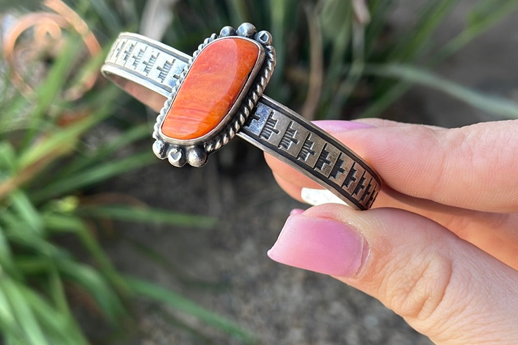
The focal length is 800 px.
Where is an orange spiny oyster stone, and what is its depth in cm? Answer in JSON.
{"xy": [210, 87], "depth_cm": 15.3}
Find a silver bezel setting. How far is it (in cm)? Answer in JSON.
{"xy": [231, 117], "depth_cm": 15.1}
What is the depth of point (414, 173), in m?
0.17
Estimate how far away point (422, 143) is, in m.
0.16
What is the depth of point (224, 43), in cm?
15.7
